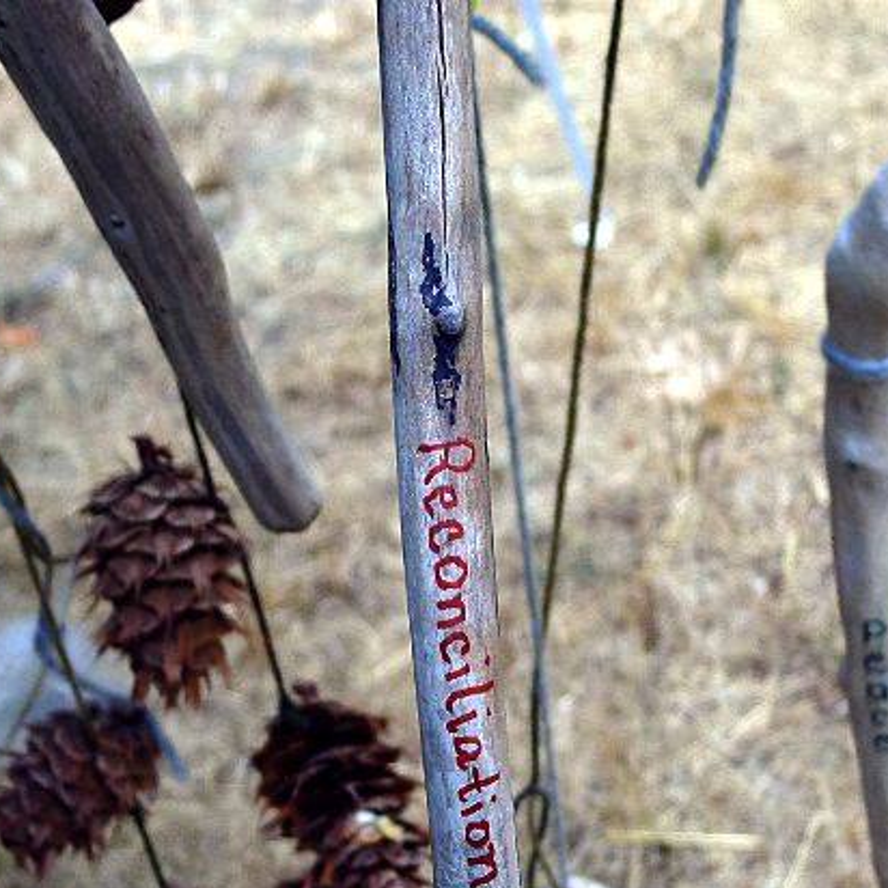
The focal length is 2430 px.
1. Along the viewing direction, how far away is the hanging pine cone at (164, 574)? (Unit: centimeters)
~55.6 centimeters
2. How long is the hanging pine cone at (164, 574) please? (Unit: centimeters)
~6.1 centimeters
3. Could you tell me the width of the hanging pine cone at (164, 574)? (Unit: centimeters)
~3.4 centimeters
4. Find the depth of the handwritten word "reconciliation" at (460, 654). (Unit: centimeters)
~46.4 centimeters
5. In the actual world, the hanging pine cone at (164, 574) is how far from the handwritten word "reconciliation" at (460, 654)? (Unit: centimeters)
~12.0 centimeters
